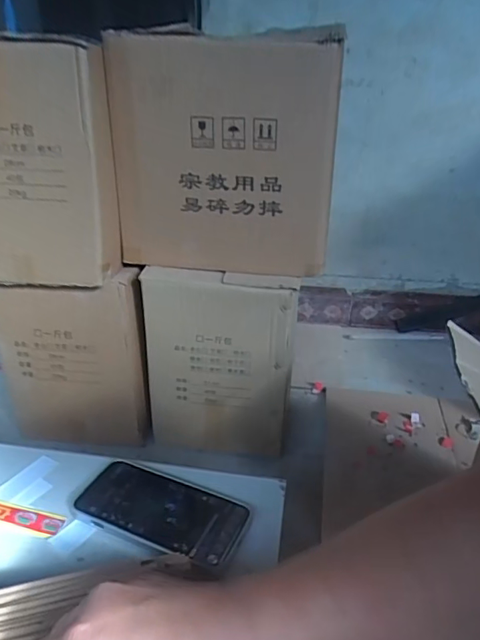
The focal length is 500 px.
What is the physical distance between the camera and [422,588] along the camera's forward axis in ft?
0.951

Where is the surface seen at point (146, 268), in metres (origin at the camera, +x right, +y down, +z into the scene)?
(-0.191, -0.104, 1.021)

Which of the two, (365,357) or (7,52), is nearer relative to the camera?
(7,52)

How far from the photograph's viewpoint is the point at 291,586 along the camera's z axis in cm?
29.0

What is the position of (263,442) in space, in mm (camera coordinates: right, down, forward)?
(52, 276, 1132)

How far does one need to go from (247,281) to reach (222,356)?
0.174 metres

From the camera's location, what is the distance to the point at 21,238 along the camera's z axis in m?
0.970

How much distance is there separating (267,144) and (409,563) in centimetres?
77.8

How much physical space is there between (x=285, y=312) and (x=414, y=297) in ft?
2.611

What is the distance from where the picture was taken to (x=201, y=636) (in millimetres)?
266

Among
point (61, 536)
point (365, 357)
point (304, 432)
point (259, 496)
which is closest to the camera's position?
point (61, 536)

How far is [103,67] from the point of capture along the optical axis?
2.872 feet

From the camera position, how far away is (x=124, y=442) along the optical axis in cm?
117.1

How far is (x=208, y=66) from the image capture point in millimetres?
792

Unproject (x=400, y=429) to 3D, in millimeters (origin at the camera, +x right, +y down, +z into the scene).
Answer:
(392, 268, 1226)

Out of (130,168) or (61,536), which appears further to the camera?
(130,168)

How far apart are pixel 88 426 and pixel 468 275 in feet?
4.003

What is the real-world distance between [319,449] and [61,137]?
0.845m

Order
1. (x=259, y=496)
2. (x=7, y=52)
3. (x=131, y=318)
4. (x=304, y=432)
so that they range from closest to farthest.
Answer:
(x=259, y=496) → (x=7, y=52) → (x=131, y=318) → (x=304, y=432)

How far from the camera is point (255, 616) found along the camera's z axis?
0.903ft

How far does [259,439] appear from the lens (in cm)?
113.2

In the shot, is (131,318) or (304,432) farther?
(304,432)

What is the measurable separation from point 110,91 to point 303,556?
83.8cm
